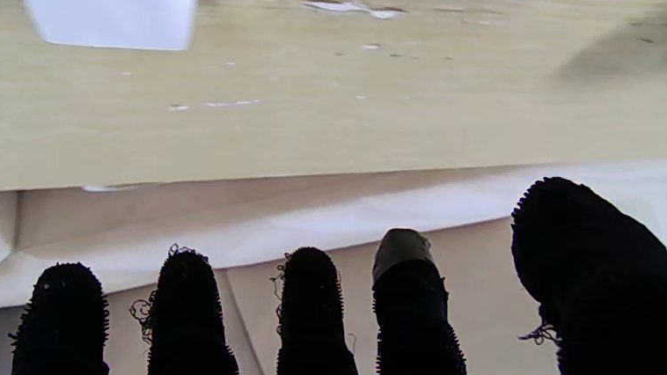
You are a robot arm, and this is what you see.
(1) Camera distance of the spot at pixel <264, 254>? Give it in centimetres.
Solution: 56.5 centimetres.
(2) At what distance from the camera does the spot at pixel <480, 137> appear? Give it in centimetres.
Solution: 49.3 centimetres.
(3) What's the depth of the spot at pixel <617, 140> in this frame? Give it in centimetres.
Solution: 53.6 centimetres.
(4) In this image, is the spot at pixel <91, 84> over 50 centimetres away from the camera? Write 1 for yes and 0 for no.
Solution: 0
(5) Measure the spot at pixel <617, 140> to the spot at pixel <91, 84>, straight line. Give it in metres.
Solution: 0.522 metres.
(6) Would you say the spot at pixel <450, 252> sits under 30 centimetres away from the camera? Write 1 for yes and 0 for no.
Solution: 0
